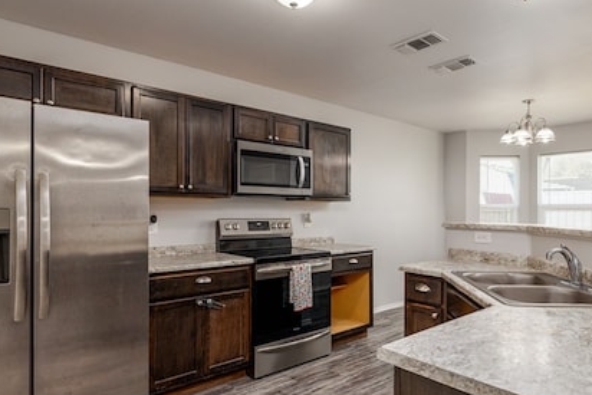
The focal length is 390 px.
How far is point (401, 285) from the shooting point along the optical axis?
5.21m

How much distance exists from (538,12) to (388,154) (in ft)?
9.69

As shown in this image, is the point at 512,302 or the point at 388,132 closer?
the point at 512,302

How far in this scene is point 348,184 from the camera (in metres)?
4.21

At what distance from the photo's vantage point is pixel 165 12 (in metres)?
2.59

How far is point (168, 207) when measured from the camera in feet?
11.1

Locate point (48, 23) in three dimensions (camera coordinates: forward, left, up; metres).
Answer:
(2.83, 1.61, 1.14)

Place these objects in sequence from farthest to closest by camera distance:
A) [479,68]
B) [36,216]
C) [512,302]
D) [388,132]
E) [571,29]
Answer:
1. [388,132]
2. [479,68]
3. [571,29]
4. [36,216]
5. [512,302]

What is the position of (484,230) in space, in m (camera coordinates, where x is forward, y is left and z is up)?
(2.82, -1.44, -0.25)

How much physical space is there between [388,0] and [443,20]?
457 mm

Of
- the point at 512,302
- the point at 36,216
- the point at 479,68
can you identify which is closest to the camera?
the point at 512,302

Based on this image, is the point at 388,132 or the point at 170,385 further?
the point at 388,132

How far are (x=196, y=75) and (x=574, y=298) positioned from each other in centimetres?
329

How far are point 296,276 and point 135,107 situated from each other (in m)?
1.72

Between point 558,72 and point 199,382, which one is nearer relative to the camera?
point 199,382

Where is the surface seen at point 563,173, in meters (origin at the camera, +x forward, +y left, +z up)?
(5.38, -3.95, 0.36)

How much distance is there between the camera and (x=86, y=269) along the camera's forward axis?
7.31ft

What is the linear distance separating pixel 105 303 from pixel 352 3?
223 cm

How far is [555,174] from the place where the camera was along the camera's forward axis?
547cm

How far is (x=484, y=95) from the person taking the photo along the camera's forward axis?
404 cm

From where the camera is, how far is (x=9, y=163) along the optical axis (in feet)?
6.73

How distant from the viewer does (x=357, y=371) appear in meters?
3.11

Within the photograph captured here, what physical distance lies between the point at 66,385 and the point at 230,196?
1.74 metres
